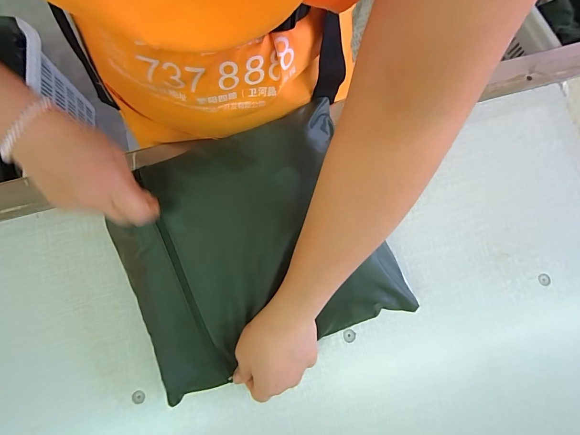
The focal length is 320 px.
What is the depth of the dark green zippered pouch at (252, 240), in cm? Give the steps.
Edges: (150, 339), (388, 244)
Actual size ≈ 26.7 cm
Apparent size = √((388 − 150)² + (339 − 244)²) = 256 px
Distance = focal length × actual size / apparent size = 320 × 26.7 / 256 = 33.4 cm
